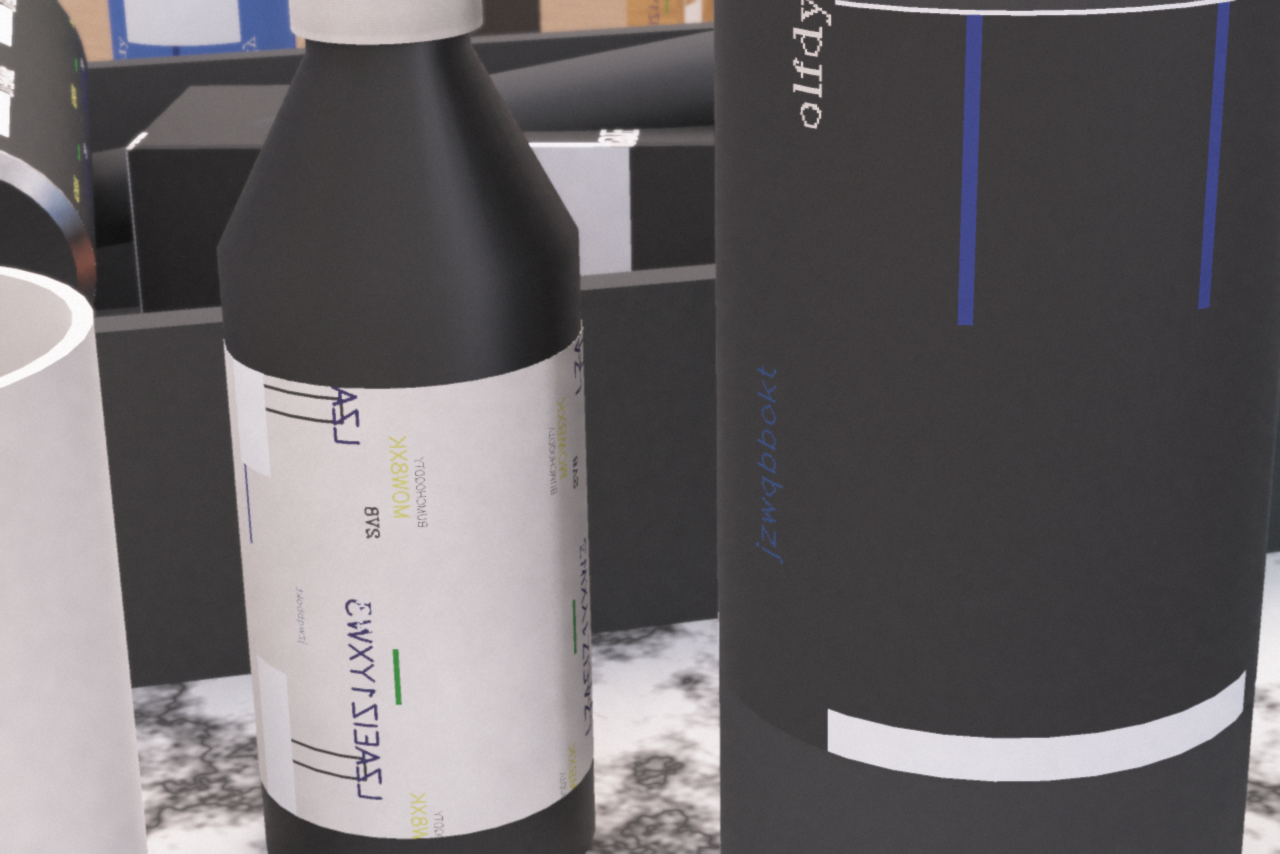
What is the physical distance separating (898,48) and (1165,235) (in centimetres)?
4.6

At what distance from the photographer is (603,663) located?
0.487 meters

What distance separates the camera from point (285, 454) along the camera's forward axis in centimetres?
37.6

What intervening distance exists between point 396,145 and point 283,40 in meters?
0.384

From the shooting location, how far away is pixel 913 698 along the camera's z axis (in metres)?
0.355

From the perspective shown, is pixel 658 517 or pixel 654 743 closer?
pixel 654 743

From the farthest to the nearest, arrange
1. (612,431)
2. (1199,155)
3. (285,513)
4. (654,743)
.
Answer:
(612,431) → (654,743) → (285,513) → (1199,155)

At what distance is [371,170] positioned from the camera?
0.363 m

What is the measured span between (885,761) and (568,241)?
0.095 meters

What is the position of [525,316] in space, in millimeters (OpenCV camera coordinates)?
(-18, -17, 371)

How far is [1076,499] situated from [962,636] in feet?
0.087

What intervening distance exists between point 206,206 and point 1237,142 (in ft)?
1.100

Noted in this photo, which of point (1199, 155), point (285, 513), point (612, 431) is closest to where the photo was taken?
point (1199, 155)

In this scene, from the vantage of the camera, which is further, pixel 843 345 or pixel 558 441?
pixel 558 441

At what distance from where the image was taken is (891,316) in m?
0.337

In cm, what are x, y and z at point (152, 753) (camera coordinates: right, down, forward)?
(-9.2, 6.2, 45.4)

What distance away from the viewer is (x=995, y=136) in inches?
12.72

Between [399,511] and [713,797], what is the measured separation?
0.096m

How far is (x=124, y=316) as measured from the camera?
1.520 feet

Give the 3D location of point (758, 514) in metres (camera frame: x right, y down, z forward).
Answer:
(0.018, 0.013, 0.366)

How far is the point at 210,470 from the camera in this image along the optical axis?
1.537 ft

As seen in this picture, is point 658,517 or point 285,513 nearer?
point 285,513

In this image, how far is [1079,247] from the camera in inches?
12.91
